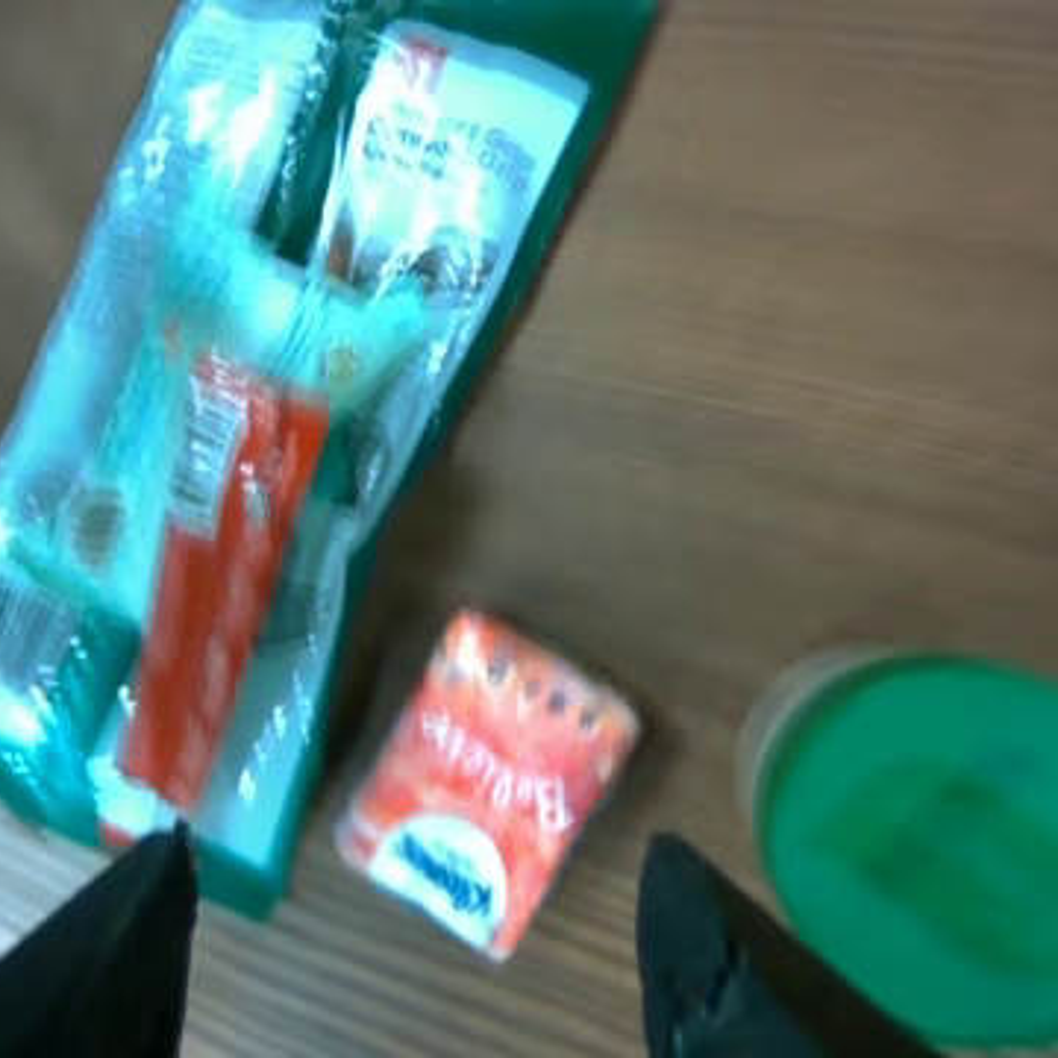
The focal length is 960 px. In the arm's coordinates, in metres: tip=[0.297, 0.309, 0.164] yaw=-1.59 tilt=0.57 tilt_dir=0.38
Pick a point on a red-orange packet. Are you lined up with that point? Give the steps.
Red-orange packet: at (504, 753)
Spot straight below the gripper: (556, 722)
Gap right in the image ≈ -0.013 m
Gap up in the image ≈ -0.008 m
Image right, in the arm's axes = (cos(yaw), sin(yaw)) = (cos(-1.59), sin(-1.59)) = (-0.019, -1.000)
Image up, in the arm's axes = (-sin(yaw), cos(yaw)) = (1.000, -0.019)
Move = gap right * image right + gap up * image up = -0.013 * (-0.019, -1.000) + (-0.008) * (1.000, -0.019) = (-0.008, 0.013) m
New position = tip + move = (0.297, 0.309) + (-0.008, 0.013) = (0.289, 0.322) m
Length of the move = sqrt((-0.008)^2 + 0.013^2) = 0.015 m
Lined up (within 0.02 m)? 0.015 < 0.02, so yes
